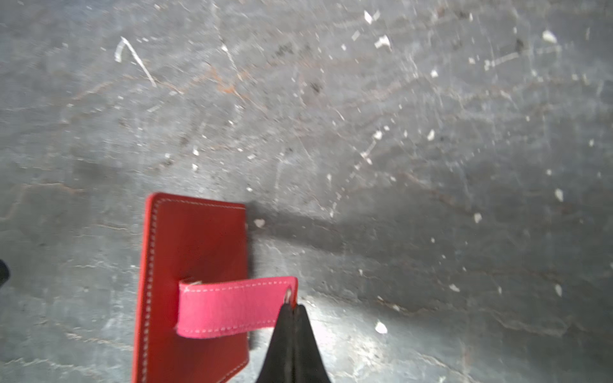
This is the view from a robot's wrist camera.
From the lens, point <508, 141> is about 5.9 inches away.
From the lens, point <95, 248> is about 7.8 inches away.
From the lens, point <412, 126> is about 6.3 inches away.
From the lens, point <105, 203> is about 7.9 inches away.
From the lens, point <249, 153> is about 7.2 inches away.
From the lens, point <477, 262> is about 5.7 inches away.
